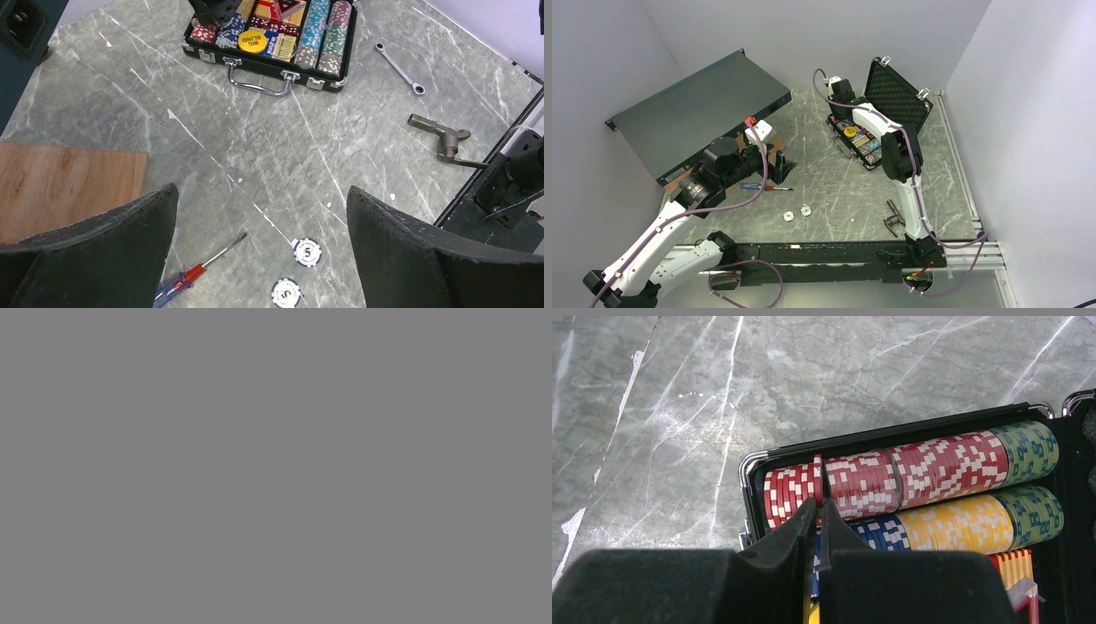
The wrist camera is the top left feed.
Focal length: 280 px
> Report the depth value at the yellow disc at (253, 40). Roughly is fine. Tell me briefly.
It's about 503 mm away.
> which is nearer, the point at (217, 175) or the red-blue handled screwdriver at (193, 278)
Tell me briefly.
The red-blue handled screwdriver at (193, 278) is the nearer one.
> Of the wooden board at (62, 188) and the silver wrench at (398, 68), which has the smaller depth? Tell me briefly.
The wooden board, I think.
